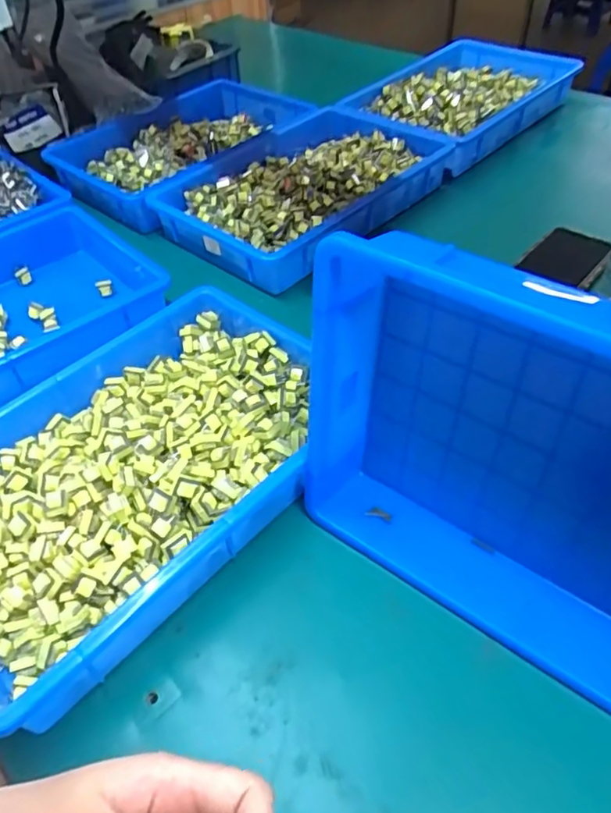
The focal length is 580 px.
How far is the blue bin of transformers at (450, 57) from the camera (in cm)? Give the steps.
Opposite edges: (338, 104), (582, 63)
Actual span ≈ 40.8 cm
Apparent span = √((582 − 338)² + (104 − 63)²) = 247 px
Distance from the camera = focal length × actual span ÷ apparent span = 580 × 40.8 ÷ 247 = 95.8 cm
